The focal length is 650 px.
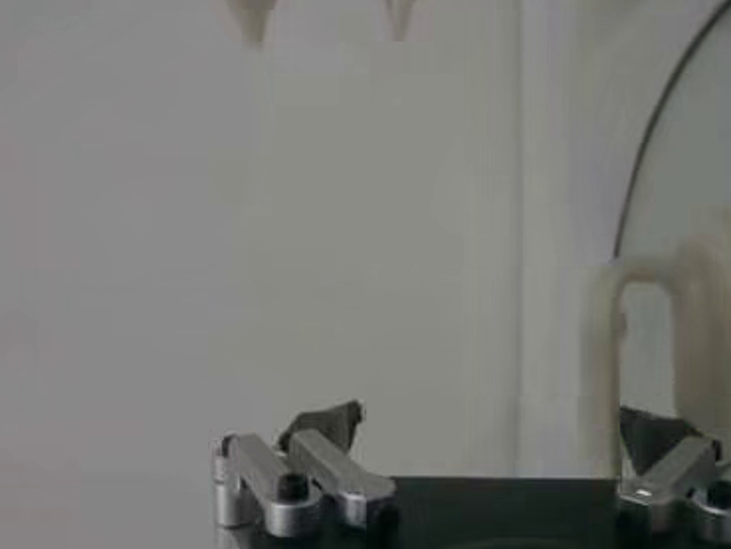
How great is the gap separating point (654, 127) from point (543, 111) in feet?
0.59

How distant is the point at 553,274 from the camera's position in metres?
0.46

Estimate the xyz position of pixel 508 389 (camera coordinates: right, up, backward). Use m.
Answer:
(0.122, -0.098, -0.546)

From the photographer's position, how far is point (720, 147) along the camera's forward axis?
0.25m

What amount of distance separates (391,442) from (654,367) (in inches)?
11.65

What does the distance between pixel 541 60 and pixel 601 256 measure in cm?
18.6

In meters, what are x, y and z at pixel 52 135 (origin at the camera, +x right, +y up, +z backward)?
(-0.251, 0.113, -0.568)

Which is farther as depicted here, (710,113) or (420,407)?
(420,407)

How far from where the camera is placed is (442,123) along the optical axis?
54.6 cm

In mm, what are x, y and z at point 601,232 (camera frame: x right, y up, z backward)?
(140, 25, -371)

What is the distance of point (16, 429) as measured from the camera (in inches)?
22.56

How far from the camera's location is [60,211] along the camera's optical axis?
0.57m

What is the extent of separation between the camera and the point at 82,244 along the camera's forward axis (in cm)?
56.8

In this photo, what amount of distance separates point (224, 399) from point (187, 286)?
0.10m

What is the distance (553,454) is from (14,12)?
0.55 metres

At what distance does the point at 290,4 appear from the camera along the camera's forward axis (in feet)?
1.82

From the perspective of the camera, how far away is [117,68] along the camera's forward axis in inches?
22.20

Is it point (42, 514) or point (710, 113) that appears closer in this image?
point (710, 113)

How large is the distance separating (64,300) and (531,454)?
0.40m

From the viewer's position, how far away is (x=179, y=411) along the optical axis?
564 mm
